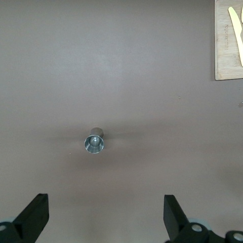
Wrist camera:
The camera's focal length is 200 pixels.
Q1. sideways offset the jigger located at (94,143) vs gripper
Answer in cm.
A1. 5.5 centimetres to the left

Q2. Tell me how far into the scene the jigger located at (94,143) sits, measured from the camera. Answer in cm.
A2. roughly 50.6 centimetres

